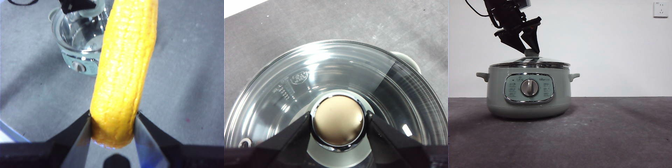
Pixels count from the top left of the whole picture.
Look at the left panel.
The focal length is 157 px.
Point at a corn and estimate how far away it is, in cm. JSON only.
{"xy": [124, 66], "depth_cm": 10.6}
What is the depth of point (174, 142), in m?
0.08
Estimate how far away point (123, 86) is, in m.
0.11
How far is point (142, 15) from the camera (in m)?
0.10
